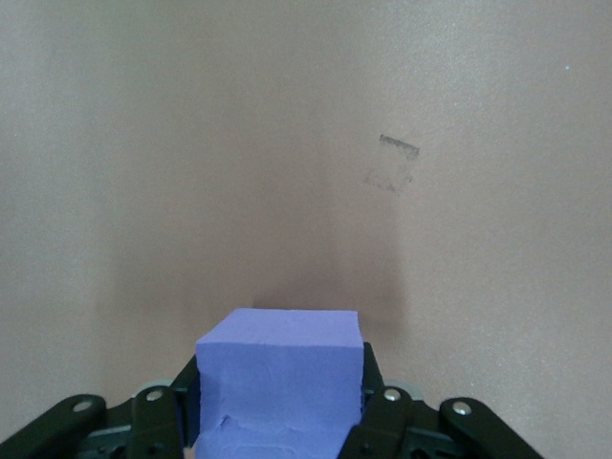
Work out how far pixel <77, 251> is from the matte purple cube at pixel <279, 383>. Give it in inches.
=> ~6.0in
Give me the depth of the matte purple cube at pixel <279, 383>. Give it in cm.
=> Roughly 12.6cm from the viewpoint.
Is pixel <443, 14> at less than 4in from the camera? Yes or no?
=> no
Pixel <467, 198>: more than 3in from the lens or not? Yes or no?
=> yes
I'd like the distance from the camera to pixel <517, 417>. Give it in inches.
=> Estimated at 6.5in.
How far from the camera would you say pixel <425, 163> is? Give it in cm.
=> Around 17.7cm.
